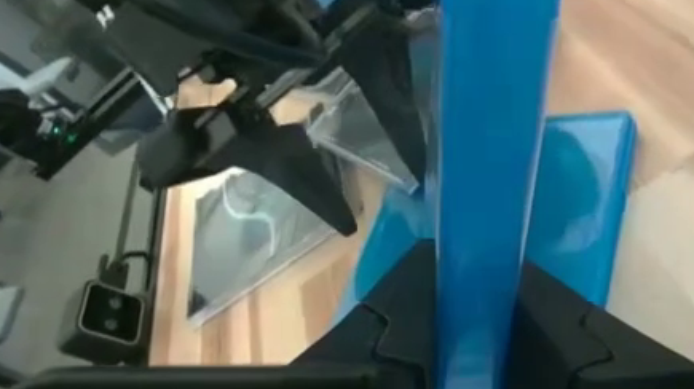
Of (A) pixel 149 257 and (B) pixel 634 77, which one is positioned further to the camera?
(A) pixel 149 257

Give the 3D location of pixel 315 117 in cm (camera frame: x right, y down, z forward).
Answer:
(-2.3, -6.0, 40.5)

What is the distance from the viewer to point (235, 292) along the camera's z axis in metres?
0.36

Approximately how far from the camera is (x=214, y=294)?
1.222 ft

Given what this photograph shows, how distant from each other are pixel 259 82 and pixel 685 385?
9.51 inches

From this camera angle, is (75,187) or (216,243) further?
(75,187)

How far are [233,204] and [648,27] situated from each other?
30.9 centimetres

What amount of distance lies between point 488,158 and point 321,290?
25.7cm

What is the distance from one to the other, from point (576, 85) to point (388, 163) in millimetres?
116

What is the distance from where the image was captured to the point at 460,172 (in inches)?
2.52

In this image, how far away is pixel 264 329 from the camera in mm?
325

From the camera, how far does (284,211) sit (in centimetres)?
36.9

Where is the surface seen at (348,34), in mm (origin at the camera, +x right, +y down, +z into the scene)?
(1, -72, 232)

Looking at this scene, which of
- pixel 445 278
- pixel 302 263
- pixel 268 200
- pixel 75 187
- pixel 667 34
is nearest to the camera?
pixel 445 278

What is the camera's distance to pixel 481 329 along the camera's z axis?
0.08 meters

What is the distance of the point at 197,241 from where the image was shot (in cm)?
42.5

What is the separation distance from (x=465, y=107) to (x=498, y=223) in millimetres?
17

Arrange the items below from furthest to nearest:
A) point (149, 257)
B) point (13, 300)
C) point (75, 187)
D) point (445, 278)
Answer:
point (75, 187)
point (13, 300)
point (149, 257)
point (445, 278)

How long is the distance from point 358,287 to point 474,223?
20.9cm

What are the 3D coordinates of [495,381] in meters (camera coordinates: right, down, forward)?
(0.024, 0.030, 0.082)

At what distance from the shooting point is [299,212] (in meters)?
0.36

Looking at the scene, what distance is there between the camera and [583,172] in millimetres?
217

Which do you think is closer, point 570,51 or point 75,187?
point 570,51
